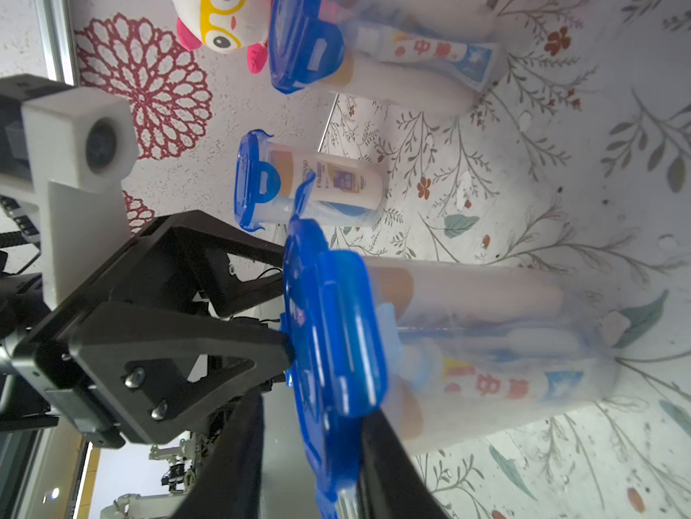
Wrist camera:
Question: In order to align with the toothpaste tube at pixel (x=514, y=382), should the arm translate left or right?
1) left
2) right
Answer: 2

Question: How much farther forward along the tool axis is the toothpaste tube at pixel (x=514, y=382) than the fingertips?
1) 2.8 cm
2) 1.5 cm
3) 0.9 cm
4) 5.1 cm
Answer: 1

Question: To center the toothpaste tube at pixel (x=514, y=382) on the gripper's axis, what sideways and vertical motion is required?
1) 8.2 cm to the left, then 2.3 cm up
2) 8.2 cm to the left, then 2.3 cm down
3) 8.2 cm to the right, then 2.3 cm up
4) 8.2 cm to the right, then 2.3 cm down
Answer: 4

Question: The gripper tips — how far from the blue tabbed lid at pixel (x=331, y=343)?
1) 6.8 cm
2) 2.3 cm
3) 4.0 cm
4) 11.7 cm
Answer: 2

